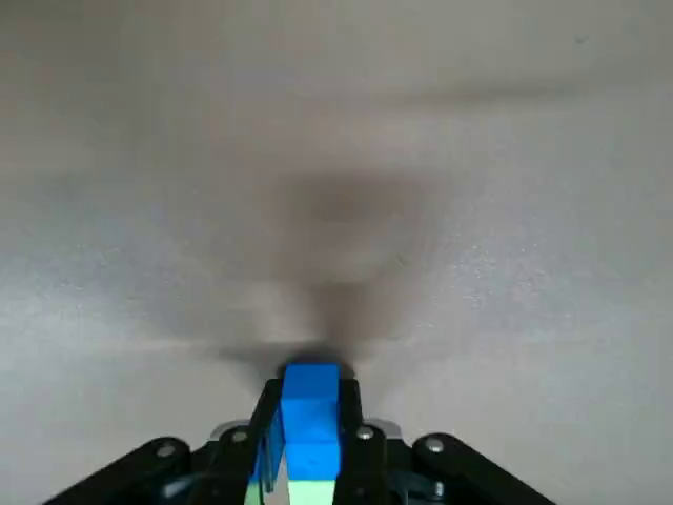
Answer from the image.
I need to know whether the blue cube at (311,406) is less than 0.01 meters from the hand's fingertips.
no

